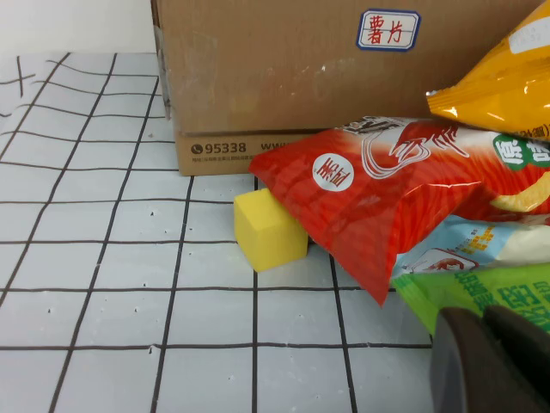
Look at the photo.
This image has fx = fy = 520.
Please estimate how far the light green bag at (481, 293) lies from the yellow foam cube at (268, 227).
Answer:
119 millimeters
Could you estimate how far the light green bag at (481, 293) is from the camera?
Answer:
263 millimeters
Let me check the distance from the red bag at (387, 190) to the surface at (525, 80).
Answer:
87 millimeters
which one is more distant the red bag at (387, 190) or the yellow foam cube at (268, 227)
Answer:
the yellow foam cube
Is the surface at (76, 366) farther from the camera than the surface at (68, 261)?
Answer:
nope
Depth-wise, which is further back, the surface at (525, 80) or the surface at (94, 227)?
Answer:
the surface at (94, 227)
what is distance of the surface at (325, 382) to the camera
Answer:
271 millimeters
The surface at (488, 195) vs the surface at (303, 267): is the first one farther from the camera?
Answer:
nope
